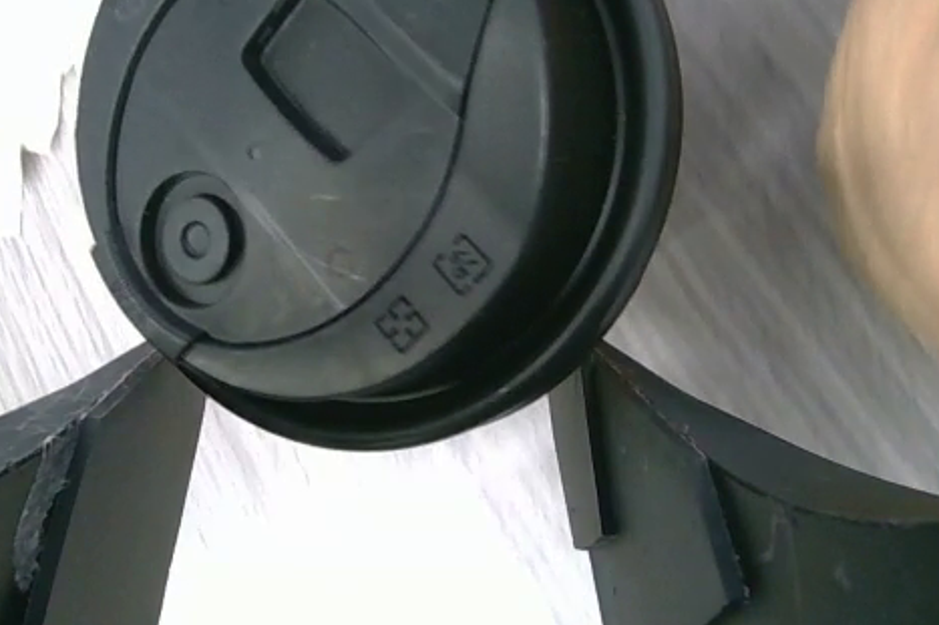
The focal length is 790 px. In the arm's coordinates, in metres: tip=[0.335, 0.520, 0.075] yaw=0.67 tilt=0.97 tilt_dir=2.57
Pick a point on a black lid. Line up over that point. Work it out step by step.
Black lid: at (370, 131)
Going straight down, the gripper lands at: (378, 351)
Gap right in the image ≈ 0.024 m
Gap up in the image ≈ 0.032 m
Image right, in the arm's axes = (cos(yaw), sin(yaw)) = (cos(0.67), sin(0.67)) = (0.784, 0.621)
Image up, in the arm's axes = (-sin(yaw), cos(yaw)) = (-0.621, 0.784)
Move = gap right · image right + gap up · image up = 0.024 · (0.784, 0.621) + 0.032 · (-0.621, 0.784) = (-0.001, 0.040) m
Target = tip + move = (0.335, 0.520) + (-0.001, 0.040) = (0.334, 0.560) m
Length of the move = √((-0.001)² + 0.040²) = 0.040 m
Lined up to begin with (within 0.02 m)? 0.040 ≥ 0.02, so no
